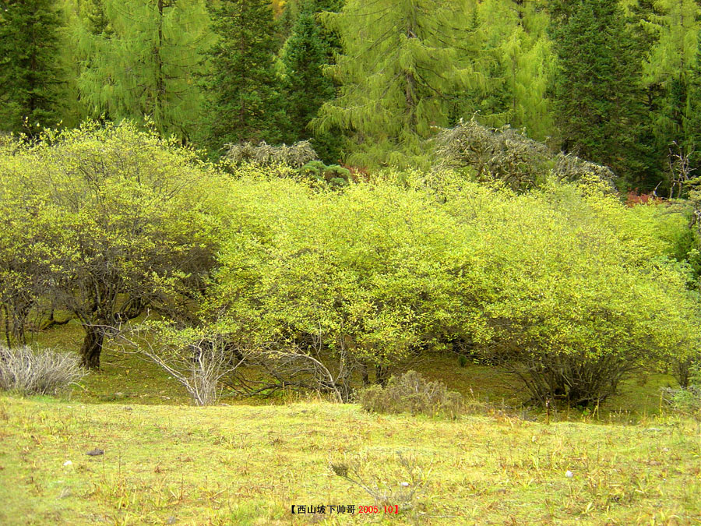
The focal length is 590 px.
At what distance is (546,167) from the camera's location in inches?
896

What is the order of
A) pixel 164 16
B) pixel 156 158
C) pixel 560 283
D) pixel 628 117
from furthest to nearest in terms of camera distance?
pixel 628 117, pixel 164 16, pixel 156 158, pixel 560 283

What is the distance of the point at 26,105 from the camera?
1078 inches

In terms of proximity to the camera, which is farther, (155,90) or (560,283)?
(155,90)

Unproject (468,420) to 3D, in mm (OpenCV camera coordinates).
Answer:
(1534, 2045, 7660)

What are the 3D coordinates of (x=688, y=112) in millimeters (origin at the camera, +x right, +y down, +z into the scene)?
(19687, -8745, 34281)

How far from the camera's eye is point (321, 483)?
5.27 m

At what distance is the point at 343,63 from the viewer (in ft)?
91.4

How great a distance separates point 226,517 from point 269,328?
23.3 feet

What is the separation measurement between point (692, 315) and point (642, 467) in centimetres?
768

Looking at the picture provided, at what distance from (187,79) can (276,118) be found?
6.00 metres

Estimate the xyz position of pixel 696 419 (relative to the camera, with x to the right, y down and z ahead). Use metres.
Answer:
(4.19, 1.89, 7.12)

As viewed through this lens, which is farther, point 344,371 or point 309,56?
point 309,56

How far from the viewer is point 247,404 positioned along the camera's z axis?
37.2ft

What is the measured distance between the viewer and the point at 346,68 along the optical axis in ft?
91.3

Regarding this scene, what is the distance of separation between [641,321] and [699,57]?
29296mm

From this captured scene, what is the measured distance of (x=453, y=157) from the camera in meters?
20.9

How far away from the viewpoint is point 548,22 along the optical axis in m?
43.1

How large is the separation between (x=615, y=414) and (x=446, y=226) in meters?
4.76

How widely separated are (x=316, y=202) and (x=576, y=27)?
89.7 feet

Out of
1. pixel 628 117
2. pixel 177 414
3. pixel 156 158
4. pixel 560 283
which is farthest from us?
pixel 628 117

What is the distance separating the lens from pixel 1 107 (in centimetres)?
2667
